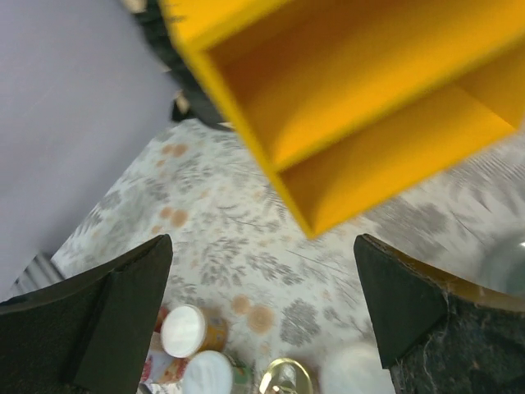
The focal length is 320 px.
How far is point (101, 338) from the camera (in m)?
0.086
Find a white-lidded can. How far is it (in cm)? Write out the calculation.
Pixel: (214, 373)
Endpoints: (184, 372), (250, 372)
Size in the image = 250 − 184 = 66 px
Physical size ≈ 8.4 cm
Distance = focal length × physical size ÷ size in the image = 320 × 8.4 ÷ 66 = 40.7 cm
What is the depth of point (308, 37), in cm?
43.8
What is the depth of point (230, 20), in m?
0.220
